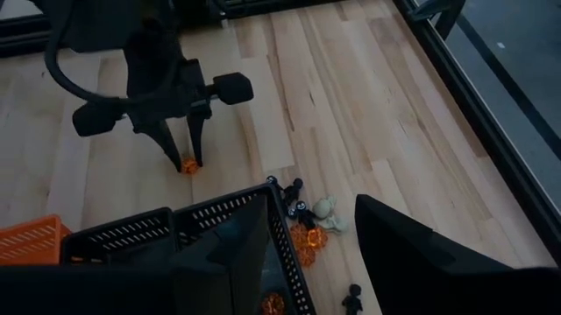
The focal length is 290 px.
1. what sideways move puts the gripper in line with the trinket @ 188,164?
I'd say 0.135 m to the left.
